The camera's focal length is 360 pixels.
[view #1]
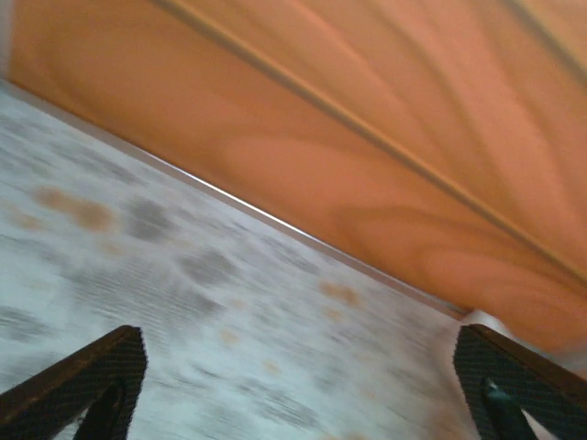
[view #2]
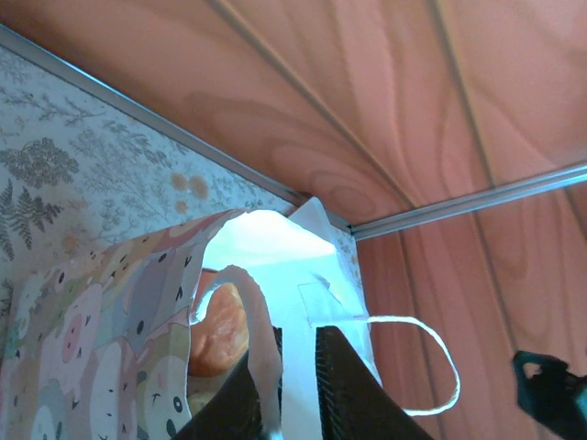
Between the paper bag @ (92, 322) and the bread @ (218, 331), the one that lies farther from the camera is the bread.
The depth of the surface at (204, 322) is twenty-nine centimetres.
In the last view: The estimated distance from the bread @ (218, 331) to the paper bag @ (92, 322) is eleven centimetres.
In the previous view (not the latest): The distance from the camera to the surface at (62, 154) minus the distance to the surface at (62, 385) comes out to thirty-four centimetres.
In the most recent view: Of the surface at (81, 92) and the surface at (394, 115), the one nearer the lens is the surface at (81, 92).
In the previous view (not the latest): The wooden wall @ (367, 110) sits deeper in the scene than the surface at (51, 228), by eleven centimetres.
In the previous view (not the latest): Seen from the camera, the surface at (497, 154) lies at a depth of forty-nine centimetres.
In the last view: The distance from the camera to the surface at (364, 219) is one hundred eight centimetres.
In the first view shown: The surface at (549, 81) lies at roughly forty-two centimetres from the camera.
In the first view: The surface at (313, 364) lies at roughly forty-two centimetres from the camera.
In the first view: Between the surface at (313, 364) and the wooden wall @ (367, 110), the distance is thirty-two centimetres.
